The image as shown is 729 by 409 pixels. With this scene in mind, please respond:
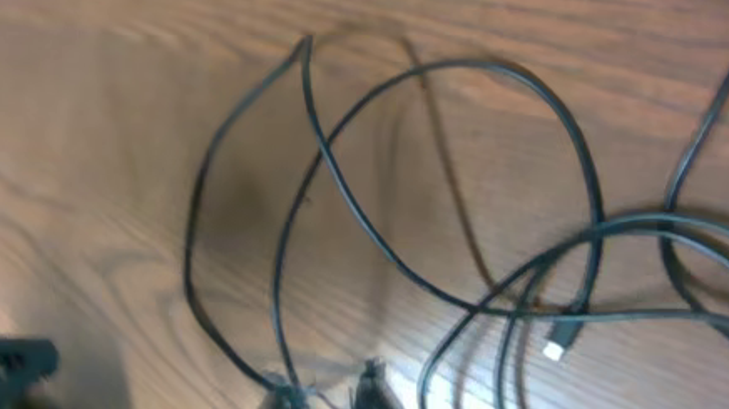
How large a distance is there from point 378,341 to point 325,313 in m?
0.044

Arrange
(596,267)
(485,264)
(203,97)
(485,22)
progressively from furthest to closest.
(203,97) > (485,22) > (485,264) > (596,267)

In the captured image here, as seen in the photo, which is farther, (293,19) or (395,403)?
(293,19)

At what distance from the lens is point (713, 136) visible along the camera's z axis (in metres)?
0.285

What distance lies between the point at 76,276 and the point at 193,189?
175 mm

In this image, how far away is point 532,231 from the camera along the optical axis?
317 millimetres

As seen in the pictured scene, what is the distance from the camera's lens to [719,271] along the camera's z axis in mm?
274

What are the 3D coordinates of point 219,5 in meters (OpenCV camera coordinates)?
(-0.127, -0.174, 0.470)

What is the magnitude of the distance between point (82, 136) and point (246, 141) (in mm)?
225

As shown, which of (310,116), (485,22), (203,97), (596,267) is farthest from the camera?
(203,97)

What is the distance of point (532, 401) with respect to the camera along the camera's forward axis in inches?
11.87

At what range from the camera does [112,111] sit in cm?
52.1

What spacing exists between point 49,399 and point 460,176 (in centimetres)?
45.7

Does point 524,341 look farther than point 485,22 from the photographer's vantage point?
No

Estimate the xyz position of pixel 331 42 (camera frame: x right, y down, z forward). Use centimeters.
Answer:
(-2.5, -12.0, 40.5)

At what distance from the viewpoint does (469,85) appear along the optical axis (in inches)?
13.76

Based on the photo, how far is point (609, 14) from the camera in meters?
0.317

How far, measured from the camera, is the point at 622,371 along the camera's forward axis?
0.934 feet

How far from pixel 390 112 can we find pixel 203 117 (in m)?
0.177

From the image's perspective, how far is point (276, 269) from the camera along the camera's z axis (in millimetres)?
396

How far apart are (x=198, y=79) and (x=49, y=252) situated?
0.838 ft

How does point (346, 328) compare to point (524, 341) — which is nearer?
point (524, 341)

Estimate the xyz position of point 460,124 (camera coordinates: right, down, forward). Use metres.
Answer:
(0.059, -0.050, 0.347)
